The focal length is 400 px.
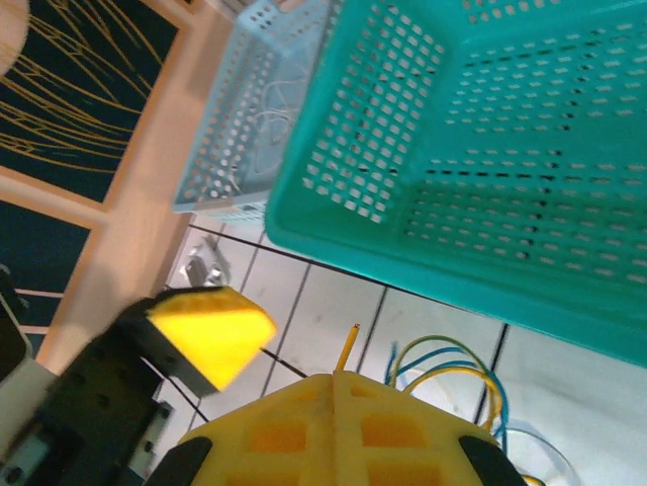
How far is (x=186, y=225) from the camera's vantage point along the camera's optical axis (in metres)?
0.68

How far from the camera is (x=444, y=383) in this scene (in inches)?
10.53

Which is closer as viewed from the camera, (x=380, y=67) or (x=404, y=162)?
(x=380, y=67)

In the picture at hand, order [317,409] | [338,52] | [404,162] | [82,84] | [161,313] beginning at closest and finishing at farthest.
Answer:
[317,409] < [161,313] < [338,52] < [404,162] < [82,84]

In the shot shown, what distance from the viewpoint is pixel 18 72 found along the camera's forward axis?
0.53 meters

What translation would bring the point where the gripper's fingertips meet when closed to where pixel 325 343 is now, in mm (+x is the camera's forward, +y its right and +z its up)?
(260, 0, -51)

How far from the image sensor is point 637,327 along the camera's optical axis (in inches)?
4.84

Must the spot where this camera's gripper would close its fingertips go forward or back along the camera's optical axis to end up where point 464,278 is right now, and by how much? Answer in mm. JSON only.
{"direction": "forward", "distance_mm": 74}

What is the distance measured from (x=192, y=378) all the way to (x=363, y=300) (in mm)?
164

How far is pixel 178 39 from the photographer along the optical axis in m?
0.64

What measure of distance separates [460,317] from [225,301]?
164 millimetres

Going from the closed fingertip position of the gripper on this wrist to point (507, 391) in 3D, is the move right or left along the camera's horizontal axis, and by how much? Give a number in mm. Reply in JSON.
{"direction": "right", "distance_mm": 109}

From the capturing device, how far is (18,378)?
164mm

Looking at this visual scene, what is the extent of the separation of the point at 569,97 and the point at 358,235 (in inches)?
6.85

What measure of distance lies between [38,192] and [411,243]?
535mm

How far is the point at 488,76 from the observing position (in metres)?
0.32

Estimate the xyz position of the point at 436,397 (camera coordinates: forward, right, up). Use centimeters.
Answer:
(26.8, 7.6, -10.1)

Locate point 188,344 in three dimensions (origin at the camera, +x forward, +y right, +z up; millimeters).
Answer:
(202, -68, -49)

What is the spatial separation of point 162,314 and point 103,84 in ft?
1.77

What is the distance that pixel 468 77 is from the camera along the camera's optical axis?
333 millimetres

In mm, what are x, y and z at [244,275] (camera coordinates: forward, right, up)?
(475, -94, -34)

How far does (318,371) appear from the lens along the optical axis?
34.8 cm

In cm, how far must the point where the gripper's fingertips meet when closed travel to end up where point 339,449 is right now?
3.4

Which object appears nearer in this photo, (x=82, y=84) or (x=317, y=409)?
(x=317, y=409)

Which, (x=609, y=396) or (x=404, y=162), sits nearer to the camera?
(x=609, y=396)

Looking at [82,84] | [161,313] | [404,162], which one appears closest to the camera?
[161,313]

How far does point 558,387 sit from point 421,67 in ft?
0.85
